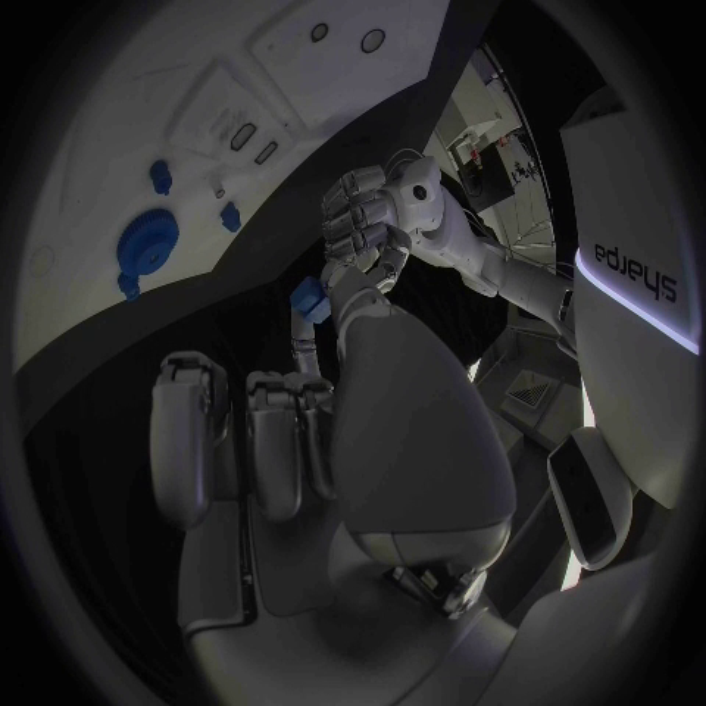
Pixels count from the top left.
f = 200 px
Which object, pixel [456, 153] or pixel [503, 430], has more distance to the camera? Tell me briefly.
That would be pixel [503, 430].
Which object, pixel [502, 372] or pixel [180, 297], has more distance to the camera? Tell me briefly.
That would be pixel [502, 372].
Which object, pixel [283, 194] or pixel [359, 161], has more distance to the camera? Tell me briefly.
That would be pixel [359, 161].
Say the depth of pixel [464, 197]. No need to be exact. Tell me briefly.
Roughly 46 inches.
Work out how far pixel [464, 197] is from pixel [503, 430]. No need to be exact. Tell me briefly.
My estimate is 94 inches.
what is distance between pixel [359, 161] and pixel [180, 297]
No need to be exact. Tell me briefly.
About 14 inches apart.
